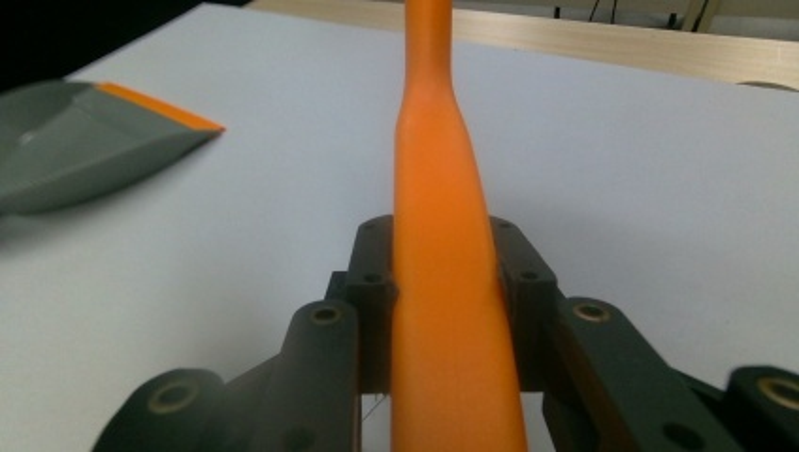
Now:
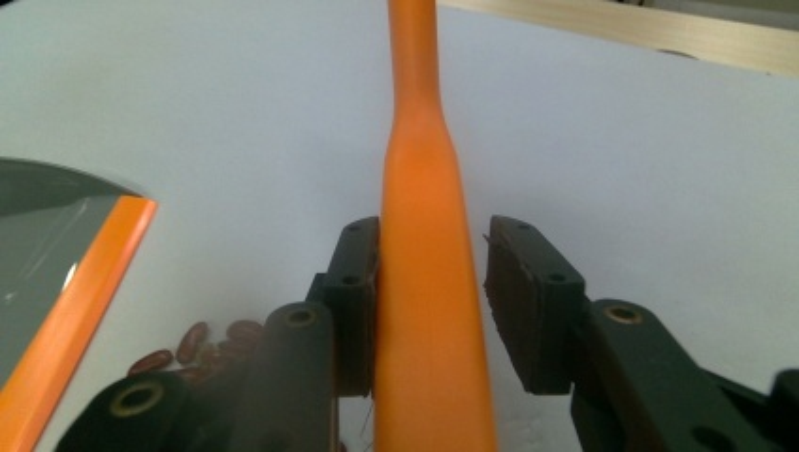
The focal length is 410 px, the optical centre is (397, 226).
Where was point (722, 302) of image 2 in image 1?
out of view
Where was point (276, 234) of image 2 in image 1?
hidden
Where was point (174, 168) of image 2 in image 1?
[230, 228]
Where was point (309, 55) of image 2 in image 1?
[363, 105]
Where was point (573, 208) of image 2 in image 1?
[671, 275]
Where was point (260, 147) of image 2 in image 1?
[316, 205]
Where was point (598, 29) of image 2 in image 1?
[670, 62]
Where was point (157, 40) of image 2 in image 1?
[215, 96]
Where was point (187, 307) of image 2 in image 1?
hidden
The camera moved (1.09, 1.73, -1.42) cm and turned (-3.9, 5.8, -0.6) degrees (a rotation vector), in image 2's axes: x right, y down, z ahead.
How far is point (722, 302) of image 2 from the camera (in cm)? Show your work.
Same point in image 1: out of view, so can't triangulate
Estimated depth ≈ 15.2 cm
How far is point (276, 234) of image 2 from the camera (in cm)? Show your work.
Same point in image 1: hidden, so can't triangulate
Estimated depth ≈ 18.7 cm
